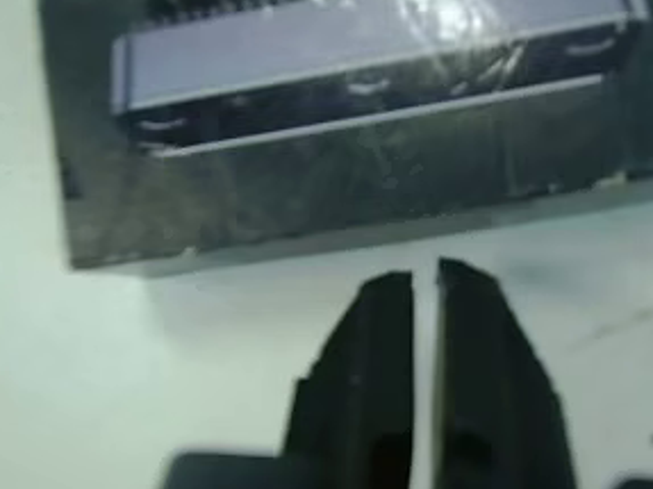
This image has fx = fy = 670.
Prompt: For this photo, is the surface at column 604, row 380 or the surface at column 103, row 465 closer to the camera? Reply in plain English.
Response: Between the surface at column 604, row 380 and the surface at column 103, row 465, the lens is nearest to the surface at column 604, row 380.

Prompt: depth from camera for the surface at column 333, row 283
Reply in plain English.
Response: The z-distance from the camera to the surface at column 333, row 283 is 15.7 cm.

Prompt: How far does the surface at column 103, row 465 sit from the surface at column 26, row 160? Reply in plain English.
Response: Going straight from the surface at column 26, row 160 to the surface at column 103, row 465 covers 7.5 cm.

